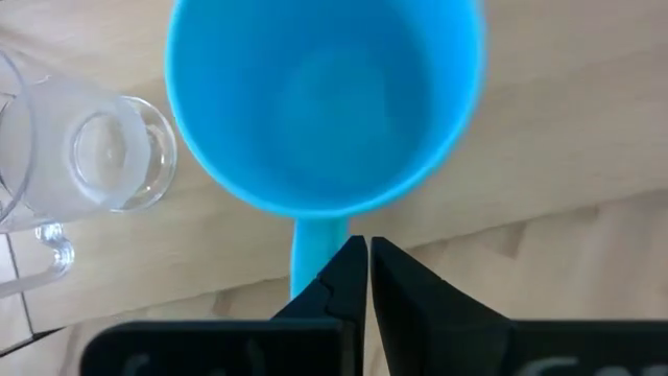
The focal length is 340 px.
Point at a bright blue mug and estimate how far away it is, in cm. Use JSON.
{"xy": [324, 88], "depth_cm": 16.7}
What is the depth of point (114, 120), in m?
0.207
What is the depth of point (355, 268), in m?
0.080
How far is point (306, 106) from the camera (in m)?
0.167
